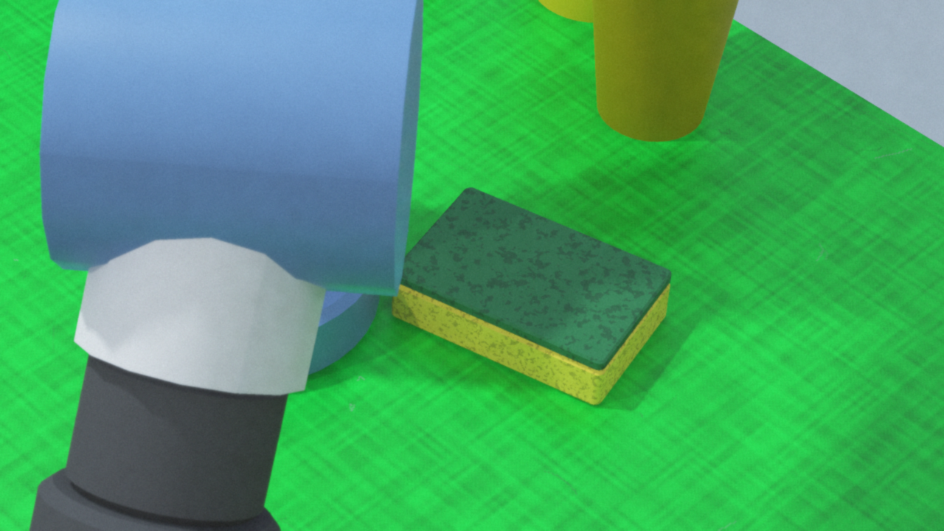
> Distance of the sponge @ 532,294 from the lens? Tell me briefly.
103.1 cm from the camera.
> How far away from the viewer does the spot at pixel 566,347 sit? Tell me briefly.
It's 100.9 cm away.
> Work out how far the spot at pixel 79,366 is from the sponge @ 532,294. Tell me briefly.
Just about 19.7 cm.
> how far behind the spot at pixel 308,291, depth-wise, is the spot at pixel 757,23? Tell me briefly.
By about 163.3 cm.
> At what distance from the camera does the spot at pixel 475,92 appear? Tell me briefly.
117.2 cm or so.
> The spot at pixel 475,92 and the spot at pixel 757,23: distance? Tell me briefly.
I'd say 118.2 cm.
